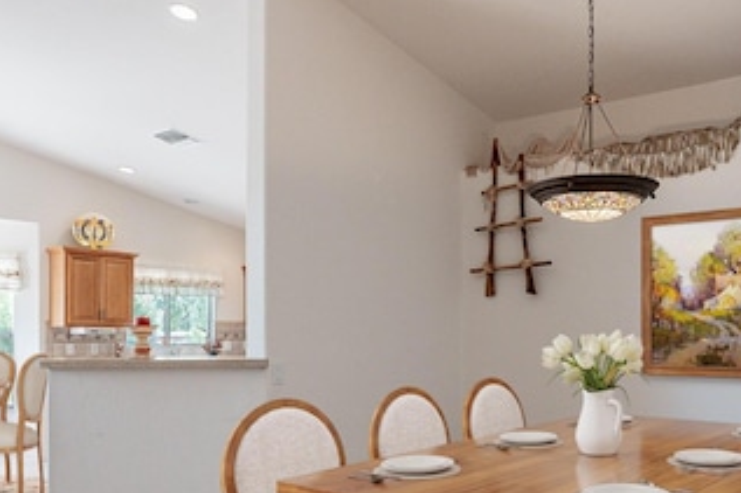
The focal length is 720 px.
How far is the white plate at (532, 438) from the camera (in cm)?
258.6
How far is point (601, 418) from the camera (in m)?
2.375
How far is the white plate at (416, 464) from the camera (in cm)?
209.2
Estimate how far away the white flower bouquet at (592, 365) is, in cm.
232.2
